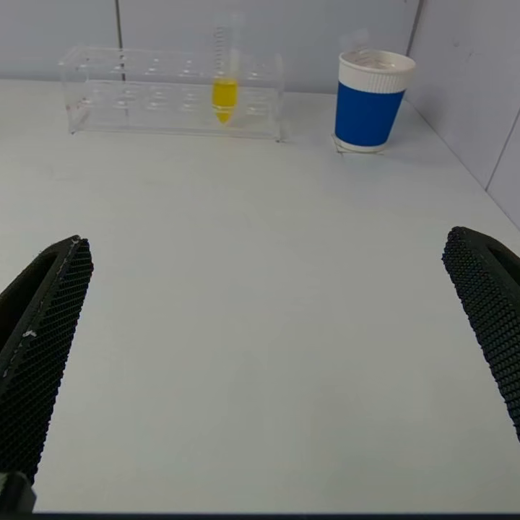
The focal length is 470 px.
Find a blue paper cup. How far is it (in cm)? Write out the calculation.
Position in the image: (383, 69)
Edge pixels: (371, 152), (378, 50)
Apparent size = sqrt((378 - 371)^2 + (152 - 50)^2) = 102 px
Actual size ≈ 10.8 cm
Distance = focal length * actual size / apparent size = 470 * 10.8 / 102 = 49.8 cm
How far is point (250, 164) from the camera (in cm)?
47.7
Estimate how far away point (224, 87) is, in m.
0.50
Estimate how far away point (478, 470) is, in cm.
22.8
